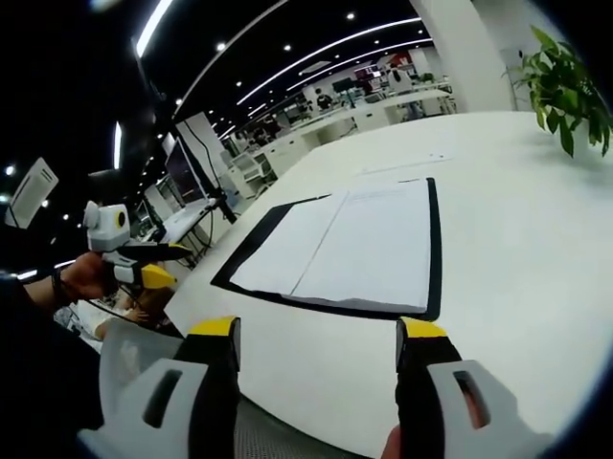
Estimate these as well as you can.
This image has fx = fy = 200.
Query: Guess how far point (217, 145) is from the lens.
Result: 160.6 in
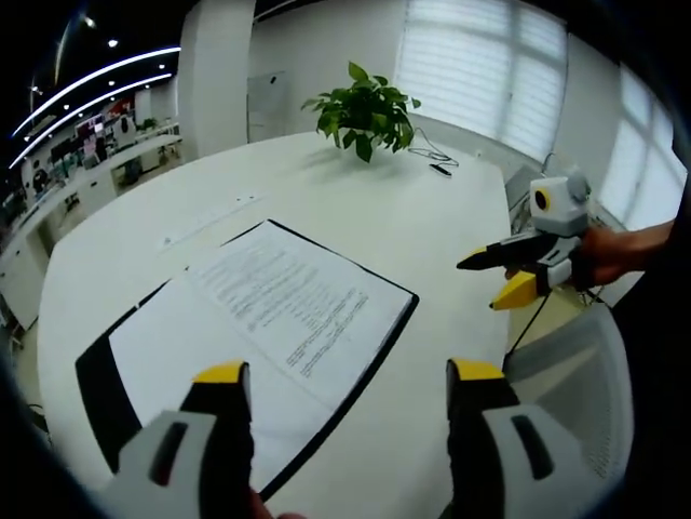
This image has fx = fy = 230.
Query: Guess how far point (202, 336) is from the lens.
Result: 8.8 in
